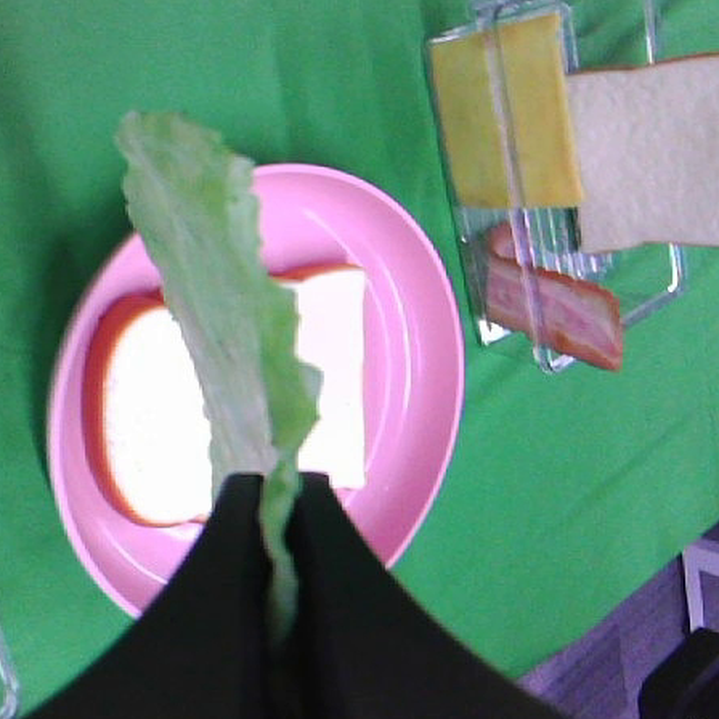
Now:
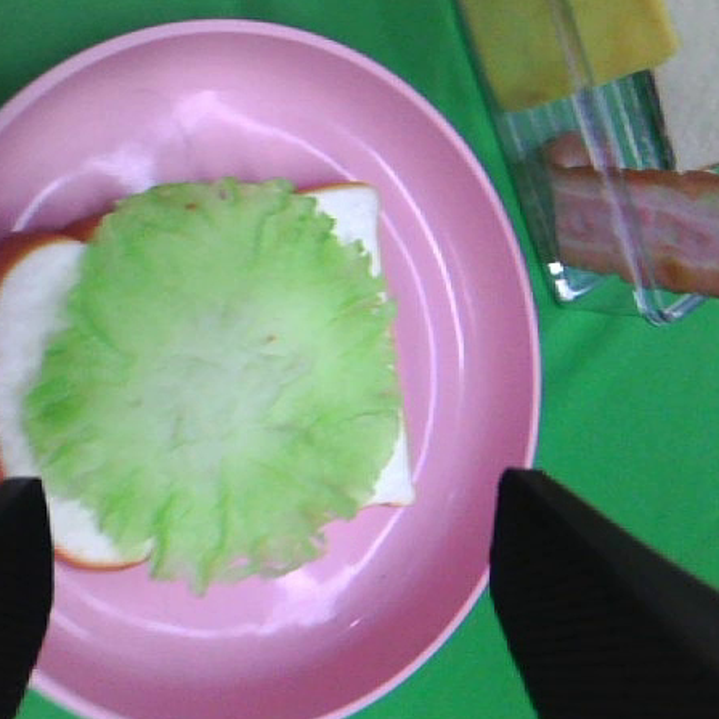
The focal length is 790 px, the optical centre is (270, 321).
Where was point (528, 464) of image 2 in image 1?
[445, 463]
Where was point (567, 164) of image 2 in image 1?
[500, 252]
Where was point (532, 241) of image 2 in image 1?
[468, 298]
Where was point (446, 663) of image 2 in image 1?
hidden
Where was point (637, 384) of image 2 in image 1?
[531, 405]
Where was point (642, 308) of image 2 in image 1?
[538, 360]
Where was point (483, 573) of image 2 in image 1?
[406, 539]
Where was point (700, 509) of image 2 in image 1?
[565, 498]
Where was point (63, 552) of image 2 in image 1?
[137, 514]
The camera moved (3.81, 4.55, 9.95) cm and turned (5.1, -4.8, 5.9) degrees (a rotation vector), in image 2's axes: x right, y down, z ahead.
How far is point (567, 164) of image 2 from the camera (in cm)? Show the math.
Same point in image 1: (500, 252)
Lens distortion: small
With the camera's turn undone = (500, 252) rotated by (-5.1, 4.8, -5.9) degrees = (567, 294)
Disparity in y = 294 - 164 = 130 px
Pixels from centre = 294 - 321 = -27 px
Depth = (focal length × move down - pixels from centre × move ahead) / disparity = (790 × 4.55 - (-27) × 9.95) / 130 = (3594.5 - (-268.65)) / 130 = 3863.15 / 130 = 29.7 cm
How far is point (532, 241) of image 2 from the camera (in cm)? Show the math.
Same point in image 1: (468, 298)
Lens distortion: small
With the camera's turn undone = (468, 298) rotated by (-5.1, 4.8, -5.9) degrees = (540, 344)
Disparity in y = 344 - 241 = 103 px
Pixels from centre = 344 - 321 = 23 px
Depth = (focal length × move down - pixels from centre × move ahead) / disparity = (790 × 4.55 - 23 × 9.95) / 103 = (3594.5 - 228.85) / 103 = 3365.65 / 103 = 32.7 cm
